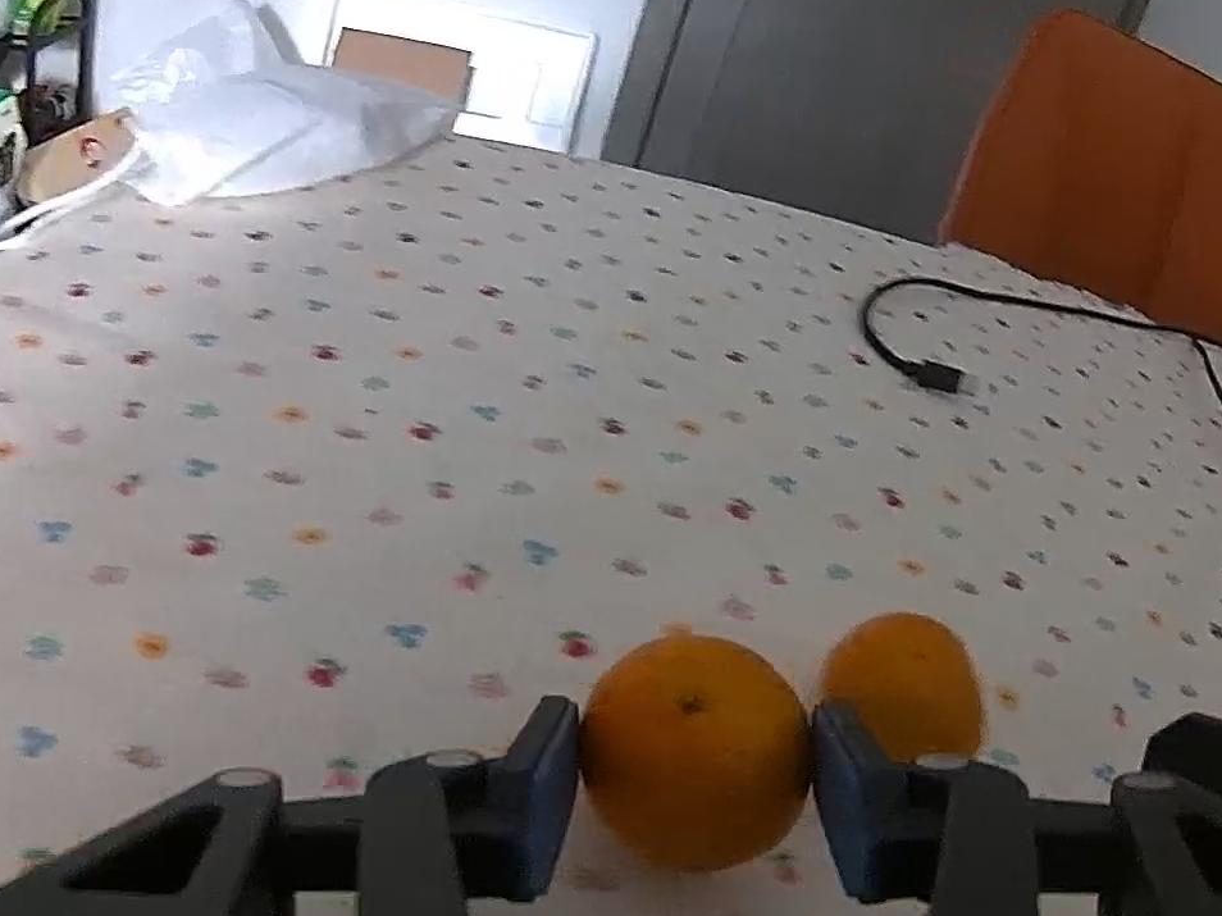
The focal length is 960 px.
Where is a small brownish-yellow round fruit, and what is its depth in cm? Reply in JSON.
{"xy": [694, 750], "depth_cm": 13.4}
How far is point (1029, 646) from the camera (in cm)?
25.8
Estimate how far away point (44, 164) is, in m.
1.226
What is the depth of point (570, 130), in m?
1.548
